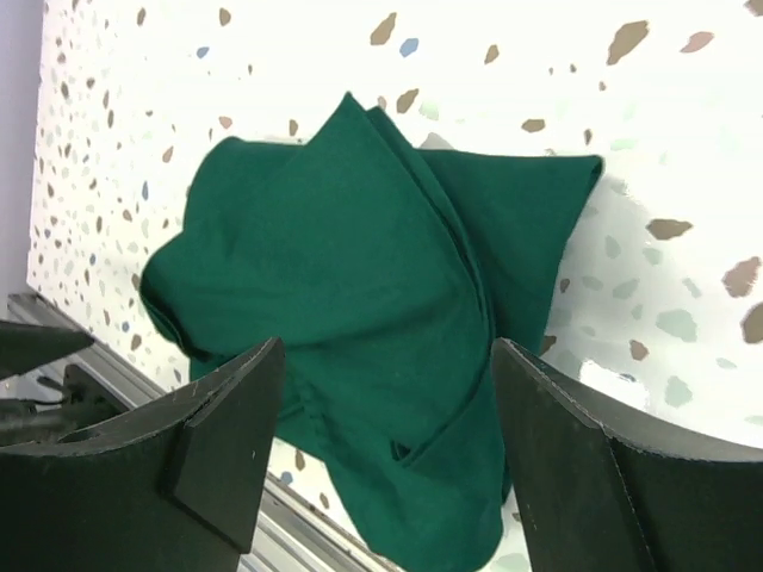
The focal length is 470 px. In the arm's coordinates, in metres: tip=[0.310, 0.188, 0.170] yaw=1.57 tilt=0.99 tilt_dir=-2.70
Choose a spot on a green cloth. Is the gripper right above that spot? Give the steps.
Green cloth: pixel (388, 256)
Going straight down, the gripper lands at: (476, 330)
Gap right in the image ≈ -0.050 m
Gap up in the image ≈ 0.034 m
Image right, in the arm's axes = (cos(yaw), sin(yaw)) = (cos(1.57), sin(1.57)) = (0.001, 1.000)
Image up, in the arm's axes = (-sin(yaw), cos(yaw)) = (-1.000, 0.001)
Move = gap right * image right + gap up * image up = -0.050 * (0.001, 1.000) + 0.034 * (-1.000, 0.001) = (-0.034, -0.050) m
Goal = tip + move = (0.310, 0.188) + (-0.034, -0.050) = (0.276, 0.138) m
Length of the move = sqrt((-0.034)^2 + (-0.050)^2) = 0.060 m
Lined up (within 0.02 m)? 0.060 >= 0.02, so no
